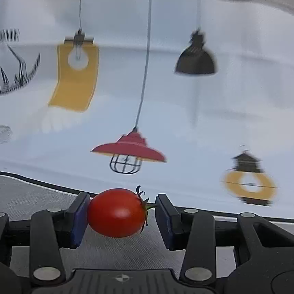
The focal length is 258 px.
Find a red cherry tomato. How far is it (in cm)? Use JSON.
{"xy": [116, 212], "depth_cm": 12.6}
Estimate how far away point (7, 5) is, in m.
0.332
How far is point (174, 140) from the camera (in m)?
0.300
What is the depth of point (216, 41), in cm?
31.8
